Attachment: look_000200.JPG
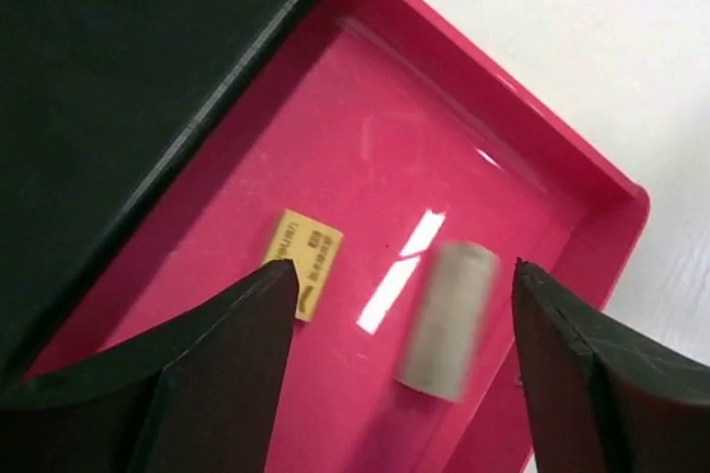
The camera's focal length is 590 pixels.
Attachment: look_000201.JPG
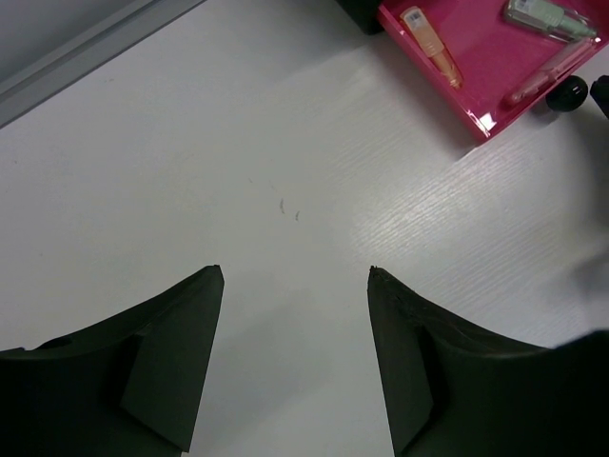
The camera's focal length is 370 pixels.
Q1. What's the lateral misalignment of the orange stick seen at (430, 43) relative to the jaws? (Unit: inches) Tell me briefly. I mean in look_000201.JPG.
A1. Should be 4.6 inches right.

